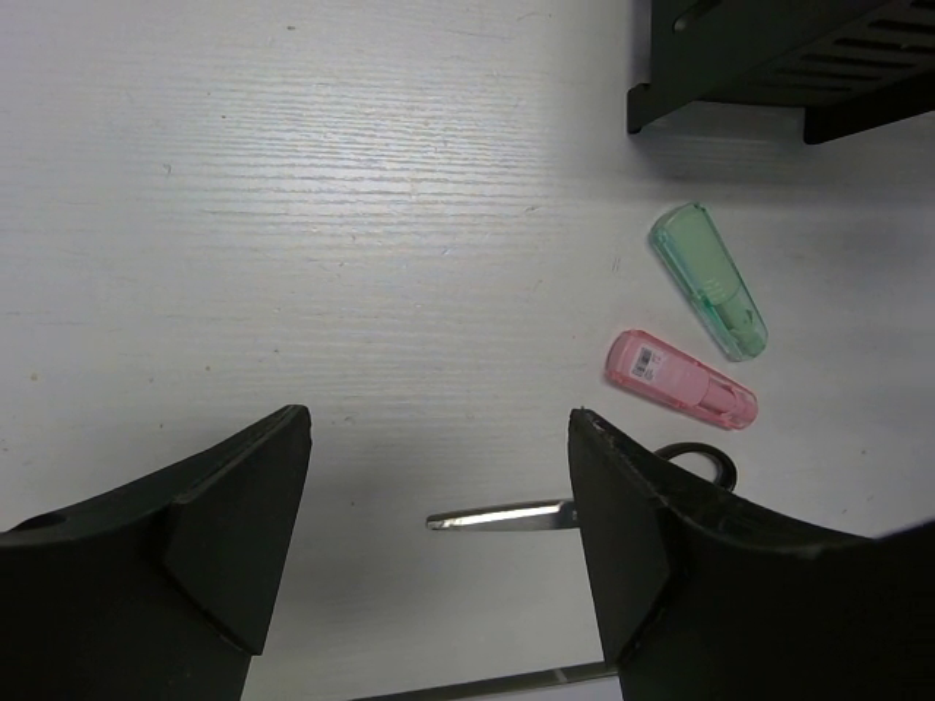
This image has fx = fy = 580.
distance, fingertips to the scissors: 14.9 cm
